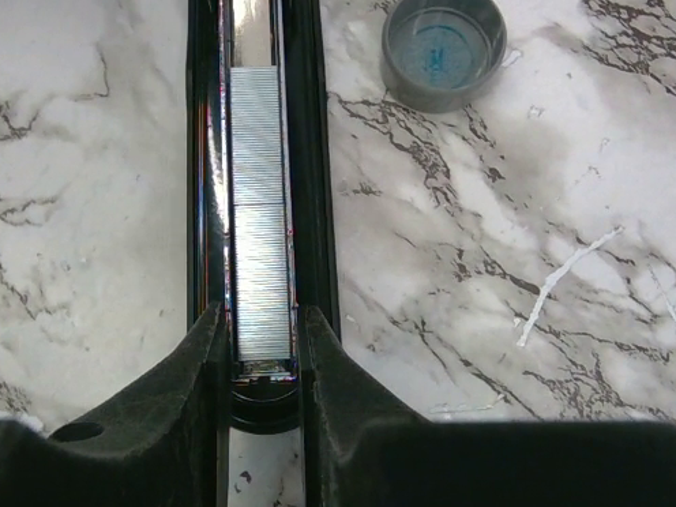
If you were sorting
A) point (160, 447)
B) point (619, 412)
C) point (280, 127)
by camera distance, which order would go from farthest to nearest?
point (619, 412) > point (280, 127) > point (160, 447)

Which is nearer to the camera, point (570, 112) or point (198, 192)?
point (198, 192)

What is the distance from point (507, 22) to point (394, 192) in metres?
0.06

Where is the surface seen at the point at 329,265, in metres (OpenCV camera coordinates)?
(-0.003, 0.003, 0.148)

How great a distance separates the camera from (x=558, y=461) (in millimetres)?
34

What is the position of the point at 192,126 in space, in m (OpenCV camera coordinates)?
(-0.038, -0.033, 0.150)

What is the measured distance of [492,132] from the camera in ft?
0.56

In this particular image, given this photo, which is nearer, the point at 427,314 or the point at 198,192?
the point at 198,192

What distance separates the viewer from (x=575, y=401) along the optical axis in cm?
16.3

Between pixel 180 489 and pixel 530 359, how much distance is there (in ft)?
0.40

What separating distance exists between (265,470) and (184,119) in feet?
0.34

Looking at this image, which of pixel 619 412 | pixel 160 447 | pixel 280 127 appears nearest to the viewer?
pixel 160 447

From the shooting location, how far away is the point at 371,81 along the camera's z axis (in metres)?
0.17

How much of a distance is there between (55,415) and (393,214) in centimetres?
11.2

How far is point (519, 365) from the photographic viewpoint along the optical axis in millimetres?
164

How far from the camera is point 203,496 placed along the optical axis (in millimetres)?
82

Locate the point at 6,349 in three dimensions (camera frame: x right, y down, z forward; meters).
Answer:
(-0.098, 0.028, 0.166)

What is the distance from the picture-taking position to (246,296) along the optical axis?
13.4 centimetres

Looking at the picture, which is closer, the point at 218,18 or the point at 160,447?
the point at 160,447

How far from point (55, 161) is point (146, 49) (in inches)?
1.73

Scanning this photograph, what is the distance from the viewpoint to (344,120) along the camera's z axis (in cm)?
17.2

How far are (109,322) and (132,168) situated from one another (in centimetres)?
4.6

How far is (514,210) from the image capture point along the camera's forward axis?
0.17 meters
